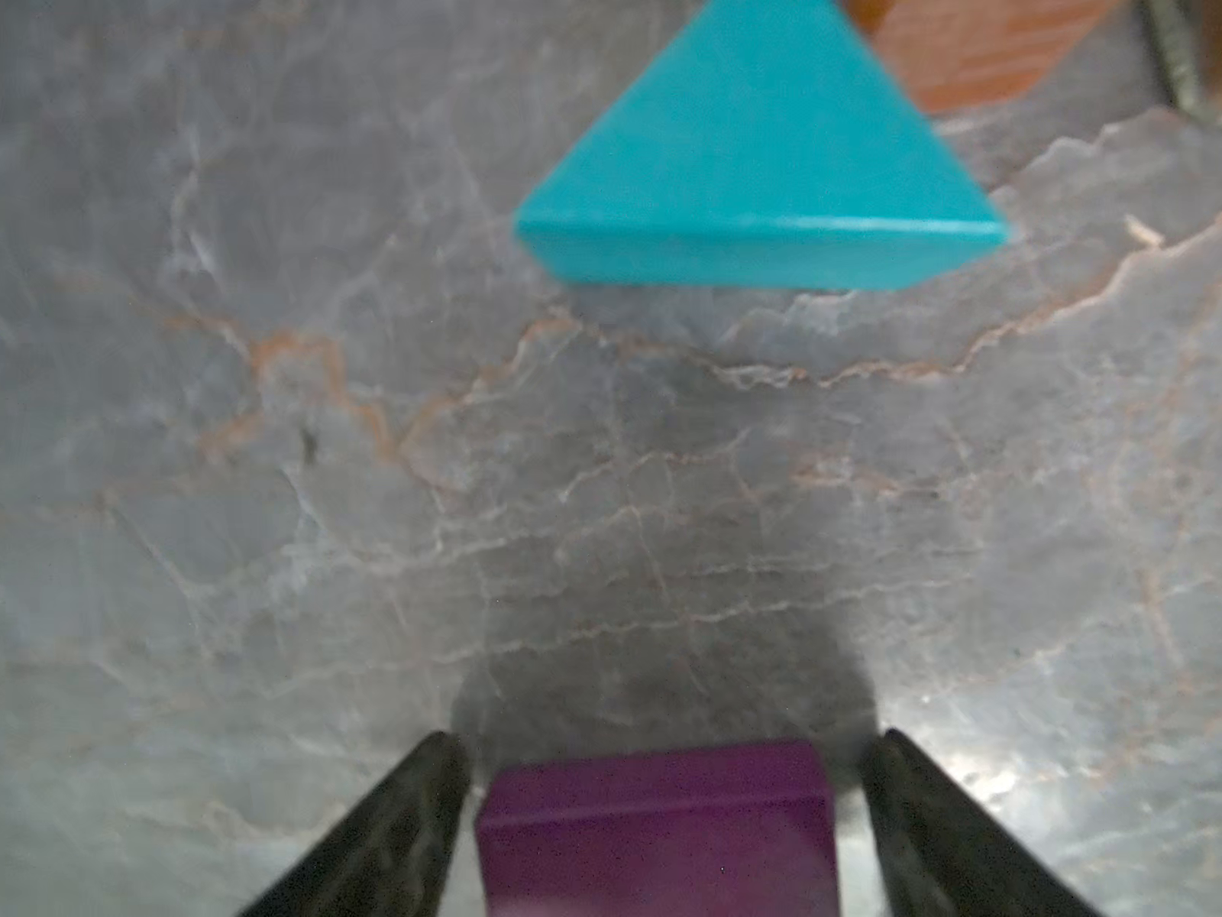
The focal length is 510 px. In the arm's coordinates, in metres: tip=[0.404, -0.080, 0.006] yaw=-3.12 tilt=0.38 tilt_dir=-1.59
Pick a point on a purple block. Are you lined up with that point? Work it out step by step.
Purple block: pixel (654, 824)
Going straight down, the gripper lands at: (660, 754)
Error right in the image: about -0.001 m
Error up in the image: about -0.004 m
Image right, in the arm's axes = (cos(yaw), sin(yaw)) = (cos(-3.12), sin(-3.12)) = (-1.000, -0.022)
Image up, in the arm's axes = (-sin(yaw), cos(yaw)) = (0.022, -1.000)
Move = error right * image right + error up * image up = -0.001 * (-1.000, -0.022) + (-0.004) * (0.022, -1.000) = (0.001, 0.004) m
Target = tip + move = (0.404, -0.080) + (0.001, 0.004) = (0.405, -0.076) m
Length of the move = sqrt(0.001^2 + 0.004^2) = 0.004 m
Lined up (within 0.02 m)? 0.004 < 0.02, so yes
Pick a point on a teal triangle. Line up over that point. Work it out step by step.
Teal triangle: pixel (757, 158)
Going straight down, the gripper lands at: (660, 754)
Error right in the image: about 0.012 m
Error up in the image: about 0.086 m
Image right, in the arm's axes = (cos(yaw), sin(yaw)) = (cos(-3.12), sin(-3.12)) = (-1.000, -0.022)
Image up, in the arm's axes = (-sin(yaw), cos(yaw)) = (0.022, -1.000)
Move = error right * image right + error up * image up = 0.012 * (-1.000, -0.022) + 0.086 * (0.022, -1.000) = (-0.010, -0.086) m
Target = tip + move = (0.404, -0.080) + (-0.010, -0.086) = (0.394, -0.166) m
Length of the move = sqrt((-0.010)^2 + (-0.086)^2) = 0.087 m
Lined up before moving (within 0.02 m)? 0.087 >= 0.02, so no
